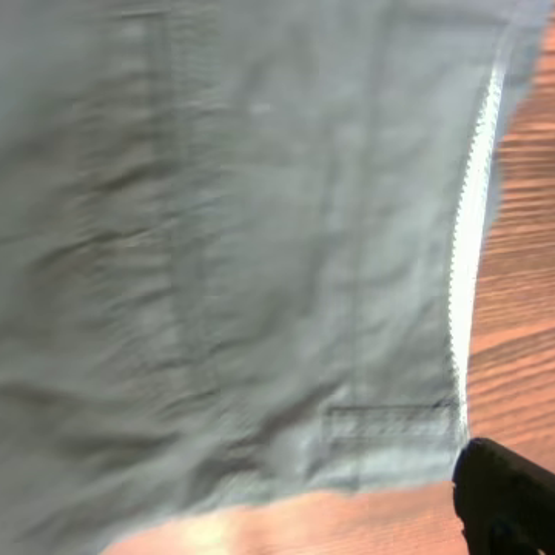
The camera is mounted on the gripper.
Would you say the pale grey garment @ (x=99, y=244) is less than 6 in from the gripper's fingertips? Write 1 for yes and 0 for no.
1
